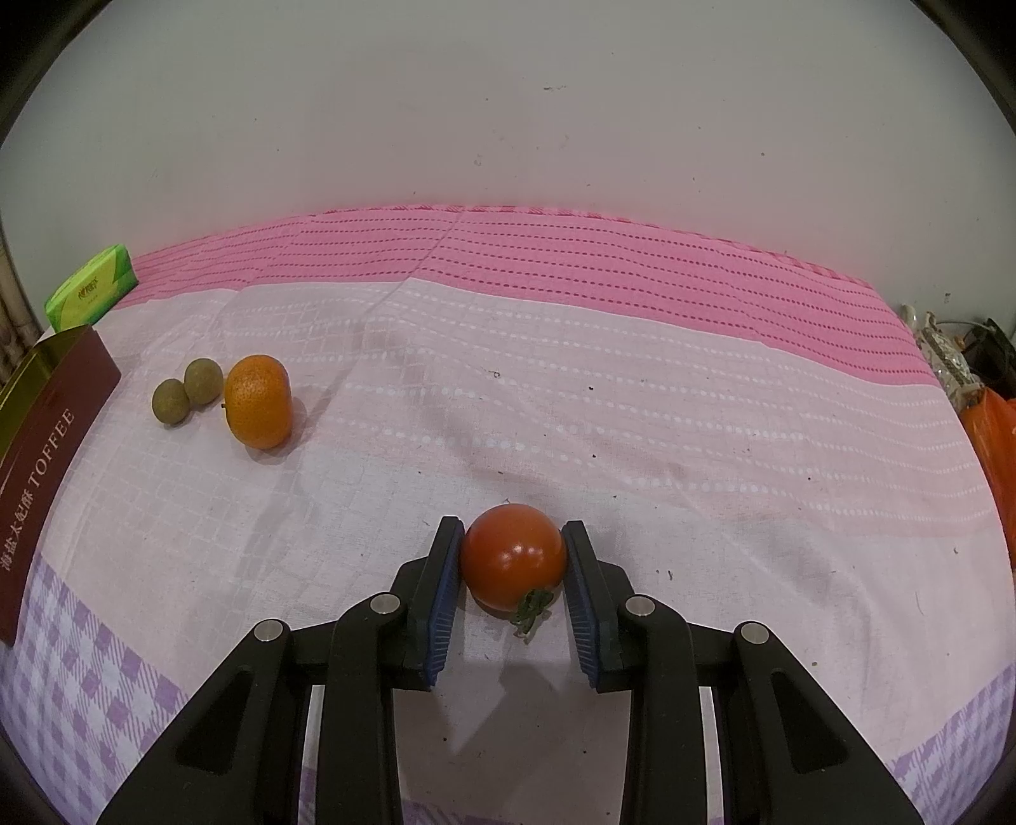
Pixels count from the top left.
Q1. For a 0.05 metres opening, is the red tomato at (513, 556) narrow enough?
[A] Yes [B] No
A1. A

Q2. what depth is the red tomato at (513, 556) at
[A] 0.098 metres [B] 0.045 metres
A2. A

